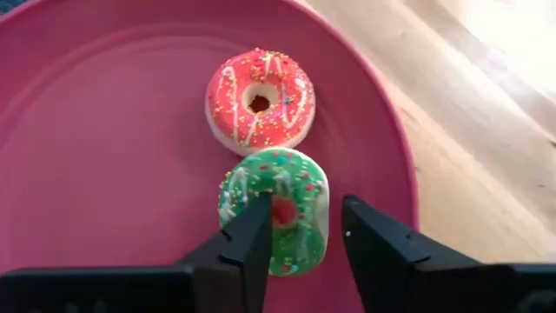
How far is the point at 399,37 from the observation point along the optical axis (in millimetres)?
151

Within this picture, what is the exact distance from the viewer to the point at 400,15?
6.10 inches

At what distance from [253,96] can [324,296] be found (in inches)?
3.42

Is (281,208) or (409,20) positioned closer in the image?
(281,208)

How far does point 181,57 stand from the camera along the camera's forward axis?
133mm

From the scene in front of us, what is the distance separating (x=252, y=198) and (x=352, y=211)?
34 millimetres

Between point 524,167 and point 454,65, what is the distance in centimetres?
6.2

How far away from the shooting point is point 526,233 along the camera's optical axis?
0.425 ft

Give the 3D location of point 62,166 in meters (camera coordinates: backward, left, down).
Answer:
(-0.121, 0.097, 0.004)

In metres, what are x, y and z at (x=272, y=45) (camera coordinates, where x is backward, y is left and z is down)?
(-0.127, 0.005, -0.051)

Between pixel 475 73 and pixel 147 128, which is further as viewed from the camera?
pixel 475 73

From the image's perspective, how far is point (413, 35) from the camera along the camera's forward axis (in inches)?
5.99

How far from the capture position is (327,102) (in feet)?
0.410

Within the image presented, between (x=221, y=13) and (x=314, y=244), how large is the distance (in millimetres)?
104

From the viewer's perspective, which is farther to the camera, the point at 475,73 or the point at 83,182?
the point at 475,73

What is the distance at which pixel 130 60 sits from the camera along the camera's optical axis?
0.133 m

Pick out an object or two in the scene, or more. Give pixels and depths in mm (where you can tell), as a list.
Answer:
- red sprinkled ring (260, 101)
- round pink-red plate (78, 156): 123 mm
- green sprinkled ring (277, 209)

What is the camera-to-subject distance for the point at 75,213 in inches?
4.59
